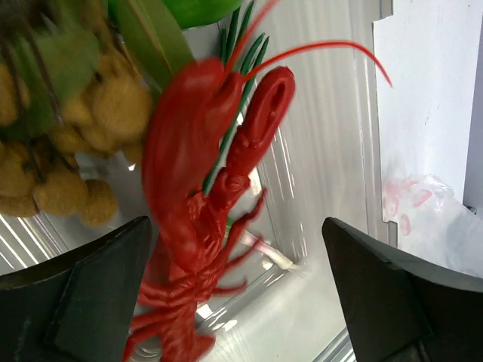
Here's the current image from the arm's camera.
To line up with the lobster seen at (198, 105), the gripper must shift left.
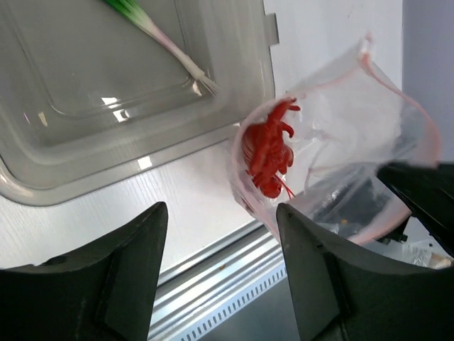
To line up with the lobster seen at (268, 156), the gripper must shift right.
